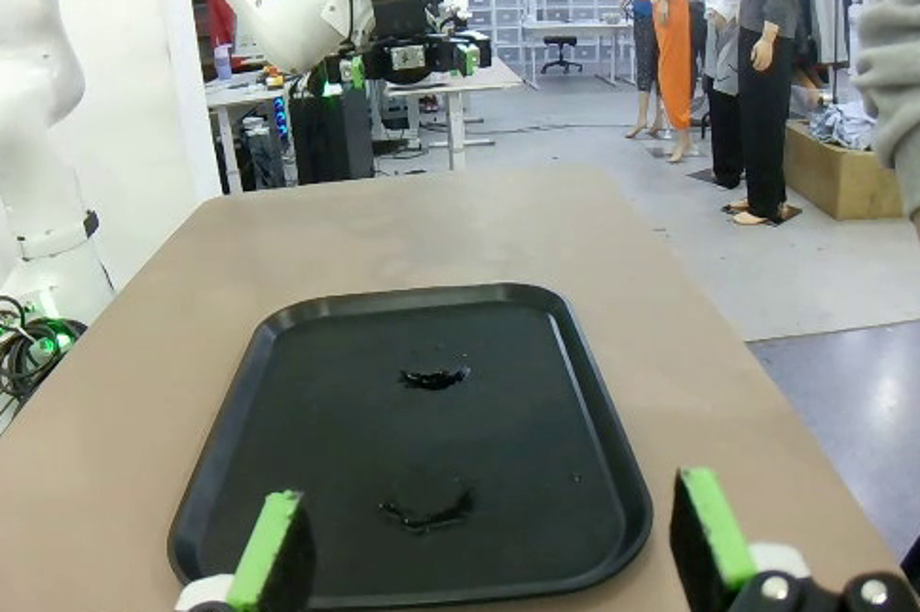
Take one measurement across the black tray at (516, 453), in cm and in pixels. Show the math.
True size ≈ 26.6 cm
Opposite edges: (199, 463), (623, 433)
Apparent size = sqrt((623 - 199)^2 + (463 - 433)^2) = 425 px
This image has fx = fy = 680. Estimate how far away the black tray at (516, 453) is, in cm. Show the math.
Distance = focal length * true size / apparent size = 680 * 26.6 / 425 = 42.6 cm
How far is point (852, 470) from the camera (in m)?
1.47
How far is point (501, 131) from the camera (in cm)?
478.1
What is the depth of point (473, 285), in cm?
59.5
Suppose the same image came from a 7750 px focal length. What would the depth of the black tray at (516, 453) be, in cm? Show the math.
Distance = focal length * true size / apparent size = 7750 * 26.6 / 425 = 485.1 cm
